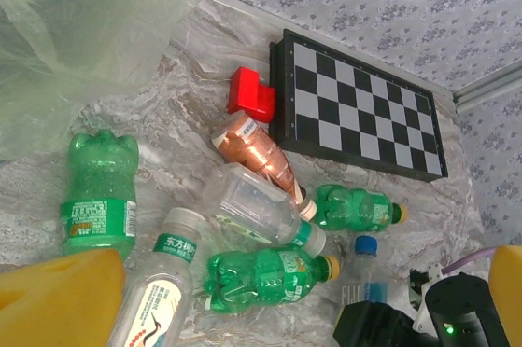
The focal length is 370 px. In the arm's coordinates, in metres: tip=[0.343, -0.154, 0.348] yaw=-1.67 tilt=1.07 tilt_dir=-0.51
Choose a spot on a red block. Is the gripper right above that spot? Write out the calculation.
Red block: at (252, 97)
Going straight down, the gripper lands at: (91, 307)
Error right in the picture ≈ 0.126 m
Error up in the picture ≈ 0.257 m
Picture right, in the arm's axes = (cos(yaw), sin(yaw)) = (cos(-1.67), sin(-1.67)) = (-0.099, -0.995)
Picture up, in the arm's axes = (-sin(yaw), cos(yaw)) = (0.995, -0.099)
Move = error right · picture right + error up · picture up = 0.126 · (-0.099, -0.995) + 0.257 · (0.995, -0.099) = (0.243, -0.151) m
Goal = tip + move = (0.343, -0.154) + (0.243, -0.151) = (0.586, -0.305) m
Length of the move = √(0.243² + (-0.151)²) = 0.286 m
Lined up (within 0.02 m)? 0.286 ≥ 0.02, so no
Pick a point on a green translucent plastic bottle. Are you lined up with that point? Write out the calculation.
Green translucent plastic bottle: at (99, 209)
Going straight down, the gripper lands at: (91, 307)
Error right in the picture ≈ -0.021 m, ignoring height (the point only appears right of the landing spot because of the viewpoint)
Error up in the picture ≈ 0.073 m
Picture right, in the arm's axes = (cos(yaw), sin(yaw)) = (cos(-1.67), sin(-1.67)) = (-0.099, -0.995)
Picture up, in the arm's axes = (-sin(yaw), cos(yaw)) = (0.995, -0.099)
Move = error right · picture right + error up · picture up = -0.021 · (-0.099, -0.995) + 0.073 · (0.995, -0.099) = (0.075, 0.014) m
Goal = tip + move = (0.343, -0.154) + (0.075, 0.014) = (0.418, -0.140) m
Length of the move = √(0.075² + 0.014²) = 0.076 m
Lined up (within 0.02 m)? 0.076 ≥ 0.02, so no
